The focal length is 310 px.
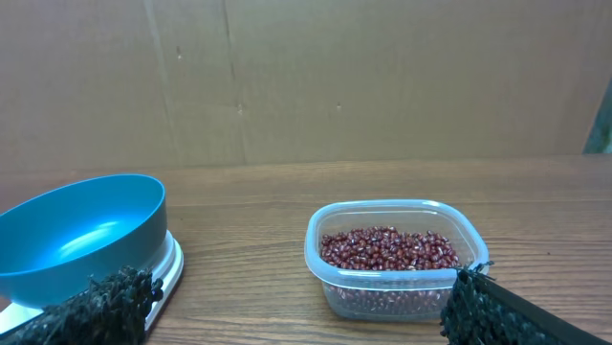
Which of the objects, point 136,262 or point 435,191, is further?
point 435,191

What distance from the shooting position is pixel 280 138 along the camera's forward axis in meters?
0.62

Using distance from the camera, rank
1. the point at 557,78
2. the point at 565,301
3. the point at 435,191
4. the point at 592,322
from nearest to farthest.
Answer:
the point at 592,322 → the point at 565,301 → the point at 435,191 → the point at 557,78

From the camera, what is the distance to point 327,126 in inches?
23.63

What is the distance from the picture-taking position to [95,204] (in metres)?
0.38

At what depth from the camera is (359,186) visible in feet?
1.74

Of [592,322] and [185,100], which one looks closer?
[592,322]

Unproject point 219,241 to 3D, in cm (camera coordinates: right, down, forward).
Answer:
(-11.3, 9.4, 41.9)

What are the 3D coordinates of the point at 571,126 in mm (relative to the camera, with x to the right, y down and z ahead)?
(493, -83, 566)

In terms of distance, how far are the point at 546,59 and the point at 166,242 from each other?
0.65 m

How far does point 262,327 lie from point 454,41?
0.52 metres

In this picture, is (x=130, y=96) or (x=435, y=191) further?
(x=130, y=96)

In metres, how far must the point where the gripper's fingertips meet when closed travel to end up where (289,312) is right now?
0.24

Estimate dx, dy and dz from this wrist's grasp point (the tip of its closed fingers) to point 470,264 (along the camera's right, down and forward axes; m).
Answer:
(0.144, 0.045, 0.169)

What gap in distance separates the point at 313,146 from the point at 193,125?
0.24m

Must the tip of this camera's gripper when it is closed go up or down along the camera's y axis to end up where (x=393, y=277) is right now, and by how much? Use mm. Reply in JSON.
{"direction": "down", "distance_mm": 48}

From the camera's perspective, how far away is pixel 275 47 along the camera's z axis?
54.7 cm

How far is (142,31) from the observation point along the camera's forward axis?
550 mm

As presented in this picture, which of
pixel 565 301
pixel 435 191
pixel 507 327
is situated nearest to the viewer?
pixel 507 327

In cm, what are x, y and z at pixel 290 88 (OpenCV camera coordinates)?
(-2.5, -15.2, 57.5)

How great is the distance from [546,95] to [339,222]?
481mm

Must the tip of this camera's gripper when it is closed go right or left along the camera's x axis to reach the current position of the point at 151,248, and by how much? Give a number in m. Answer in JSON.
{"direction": "left", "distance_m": 0.149}

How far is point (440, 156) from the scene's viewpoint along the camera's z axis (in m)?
0.61

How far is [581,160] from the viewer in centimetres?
55.9

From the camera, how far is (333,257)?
308 millimetres

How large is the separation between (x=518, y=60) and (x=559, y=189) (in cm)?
22.4

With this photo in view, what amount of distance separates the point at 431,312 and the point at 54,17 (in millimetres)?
740
